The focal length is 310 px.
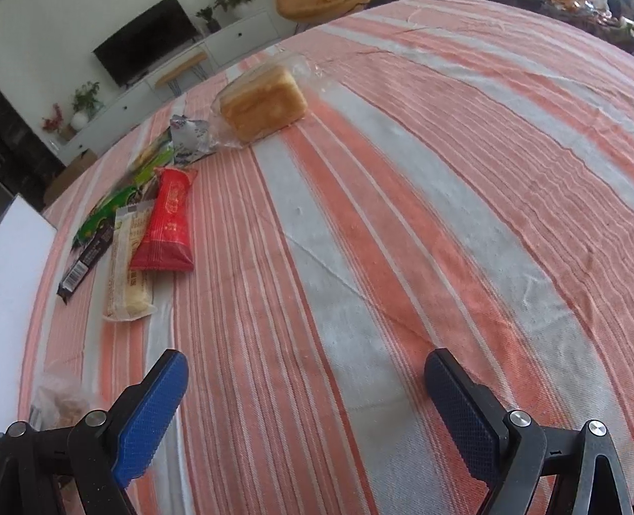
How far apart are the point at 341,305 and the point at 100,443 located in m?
0.12

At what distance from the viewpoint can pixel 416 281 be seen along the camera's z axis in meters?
0.14

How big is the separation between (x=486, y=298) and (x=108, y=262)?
301 millimetres

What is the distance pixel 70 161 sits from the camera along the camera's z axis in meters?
2.22

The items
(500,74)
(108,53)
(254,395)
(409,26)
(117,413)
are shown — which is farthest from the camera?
(108,53)

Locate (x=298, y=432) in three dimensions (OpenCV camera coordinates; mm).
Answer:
(-7, 73, 116)

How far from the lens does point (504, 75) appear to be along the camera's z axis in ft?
0.69

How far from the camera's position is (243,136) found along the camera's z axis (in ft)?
0.83

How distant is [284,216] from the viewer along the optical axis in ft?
0.64

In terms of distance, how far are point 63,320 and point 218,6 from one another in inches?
112.20

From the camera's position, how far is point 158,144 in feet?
1.02

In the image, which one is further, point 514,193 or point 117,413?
point 514,193

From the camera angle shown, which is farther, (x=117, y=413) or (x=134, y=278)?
(x=134, y=278)

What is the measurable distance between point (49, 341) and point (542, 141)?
17.91 inches

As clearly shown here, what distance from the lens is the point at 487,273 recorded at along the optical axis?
12.8cm

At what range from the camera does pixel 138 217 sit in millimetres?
217

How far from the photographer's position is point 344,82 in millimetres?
283

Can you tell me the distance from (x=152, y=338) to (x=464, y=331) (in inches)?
6.93

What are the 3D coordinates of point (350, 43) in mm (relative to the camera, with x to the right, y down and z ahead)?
(51, -299, 362)

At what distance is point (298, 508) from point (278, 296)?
10.5 cm

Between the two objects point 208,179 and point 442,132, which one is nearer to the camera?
point 442,132

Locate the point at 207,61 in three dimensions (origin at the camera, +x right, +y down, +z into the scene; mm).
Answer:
(-901, -1669, 2152)

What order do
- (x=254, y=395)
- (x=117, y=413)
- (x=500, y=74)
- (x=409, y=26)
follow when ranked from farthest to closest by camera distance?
1. (x=409, y=26)
2. (x=500, y=74)
3. (x=254, y=395)
4. (x=117, y=413)
